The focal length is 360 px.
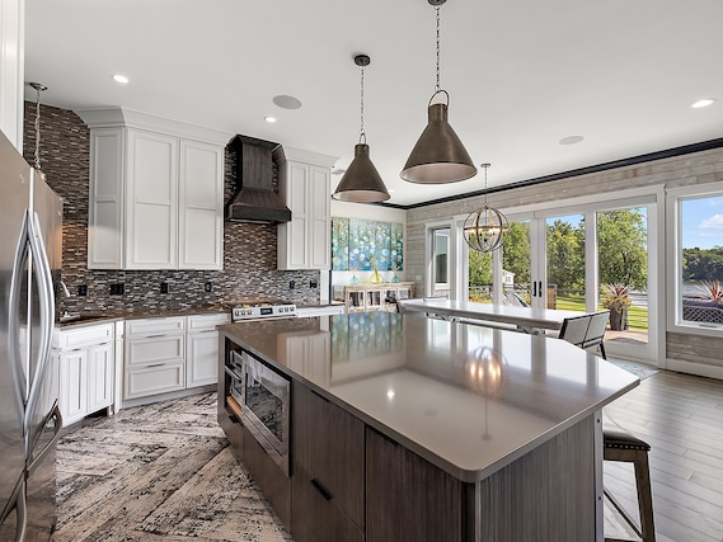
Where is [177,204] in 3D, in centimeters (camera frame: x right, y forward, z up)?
(-191, 387, 69)

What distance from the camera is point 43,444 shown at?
1.37m

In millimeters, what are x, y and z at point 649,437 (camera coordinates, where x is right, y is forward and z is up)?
(2142, 2596, -1235)

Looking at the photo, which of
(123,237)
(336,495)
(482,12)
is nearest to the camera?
(336,495)

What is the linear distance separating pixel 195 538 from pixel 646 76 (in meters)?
4.21

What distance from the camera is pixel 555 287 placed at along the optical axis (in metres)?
5.56

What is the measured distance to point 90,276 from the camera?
3637 mm

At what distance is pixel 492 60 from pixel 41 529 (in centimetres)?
346

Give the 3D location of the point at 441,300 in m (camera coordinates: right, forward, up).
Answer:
(1.20, 5.35, -0.44)

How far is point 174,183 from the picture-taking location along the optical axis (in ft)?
12.7

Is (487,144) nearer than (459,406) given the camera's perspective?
No

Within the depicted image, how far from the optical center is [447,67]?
105 inches

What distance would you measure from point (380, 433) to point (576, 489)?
0.63m

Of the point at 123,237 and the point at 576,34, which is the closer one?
the point at 576,34

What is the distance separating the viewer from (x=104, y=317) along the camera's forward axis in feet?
10.6

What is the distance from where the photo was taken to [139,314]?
3551 mm

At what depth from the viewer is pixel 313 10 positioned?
2.13m

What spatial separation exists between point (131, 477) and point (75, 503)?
0.92ft

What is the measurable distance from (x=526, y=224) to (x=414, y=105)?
3581 mm

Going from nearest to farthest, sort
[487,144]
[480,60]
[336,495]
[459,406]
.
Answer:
[459,406], [336,495], [480,60], [487,144]

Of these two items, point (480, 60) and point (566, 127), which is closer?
point (480, 60)

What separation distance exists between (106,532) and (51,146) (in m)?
3.39

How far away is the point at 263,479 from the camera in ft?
6.25
